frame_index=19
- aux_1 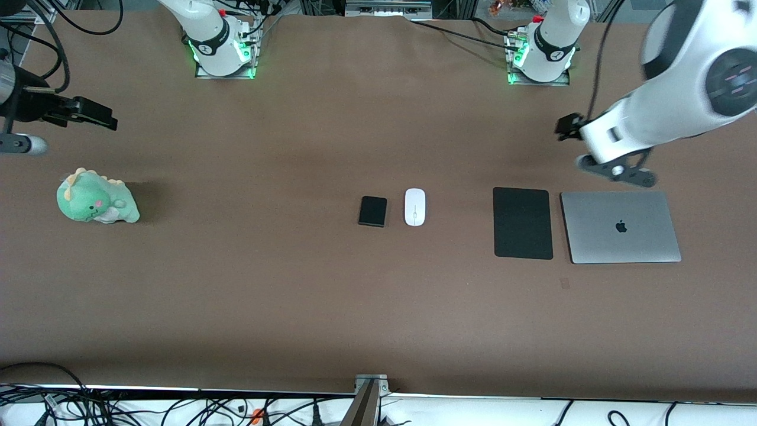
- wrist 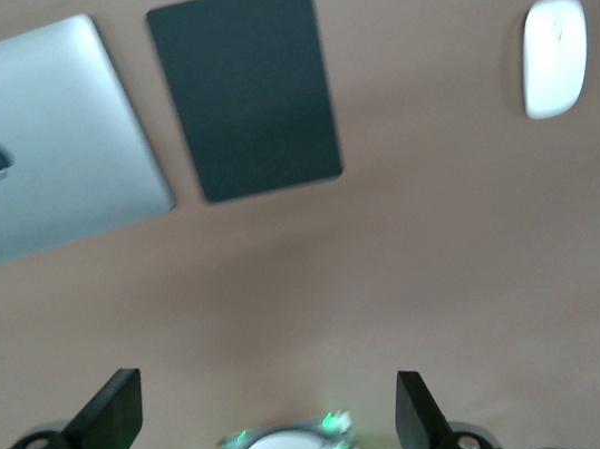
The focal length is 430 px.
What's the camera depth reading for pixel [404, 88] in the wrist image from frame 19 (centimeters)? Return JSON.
{"value_cm": 45.1}

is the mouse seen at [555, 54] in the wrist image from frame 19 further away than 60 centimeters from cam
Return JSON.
{"value": false}

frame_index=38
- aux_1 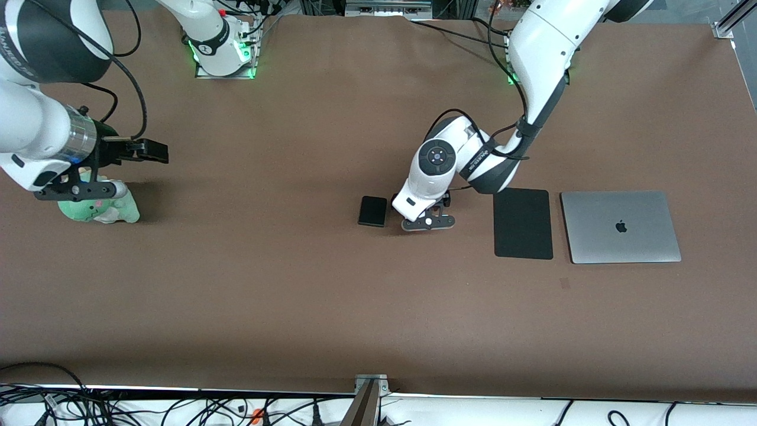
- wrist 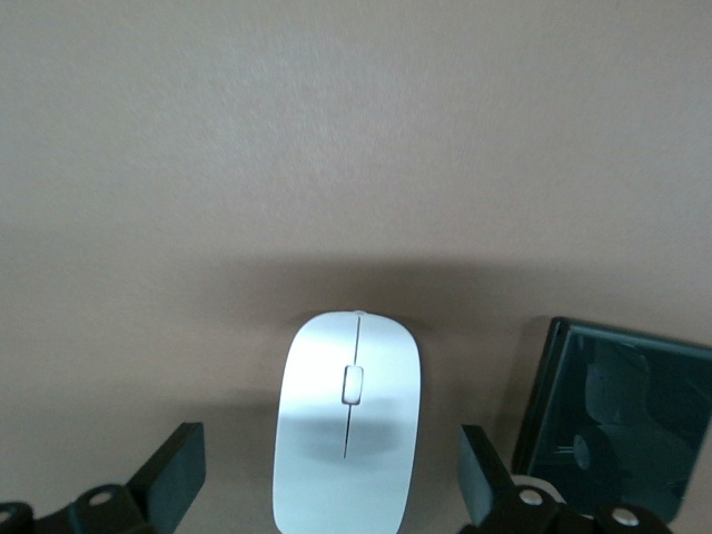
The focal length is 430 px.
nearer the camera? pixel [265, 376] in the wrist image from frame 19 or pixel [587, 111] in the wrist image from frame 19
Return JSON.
{"value": "pixel [587, 111] in the wrist image from frame 19"}

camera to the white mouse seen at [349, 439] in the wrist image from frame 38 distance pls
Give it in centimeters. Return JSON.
{"value_cm": 17.8}

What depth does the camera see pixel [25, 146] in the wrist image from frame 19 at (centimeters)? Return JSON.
{"value_cm": 44.0}

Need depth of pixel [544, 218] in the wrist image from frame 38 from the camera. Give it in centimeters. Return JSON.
{"value_cm": 18.2}

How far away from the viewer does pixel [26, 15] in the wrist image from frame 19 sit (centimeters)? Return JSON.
{"value_cm": 40.0}

